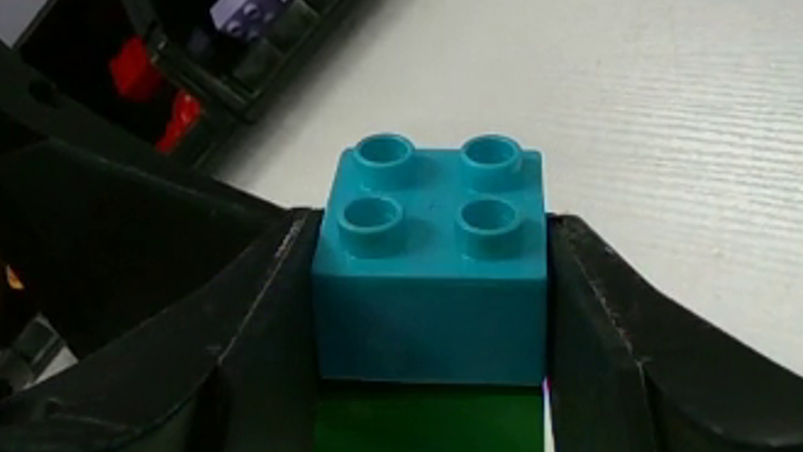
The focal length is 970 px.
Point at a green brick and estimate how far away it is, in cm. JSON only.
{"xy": [377, 431], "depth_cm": 13.5}
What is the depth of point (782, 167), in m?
0.376
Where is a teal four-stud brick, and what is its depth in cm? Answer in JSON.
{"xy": [430, 255], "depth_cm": 12.9}
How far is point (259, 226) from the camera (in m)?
0.194
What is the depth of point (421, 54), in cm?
52.1
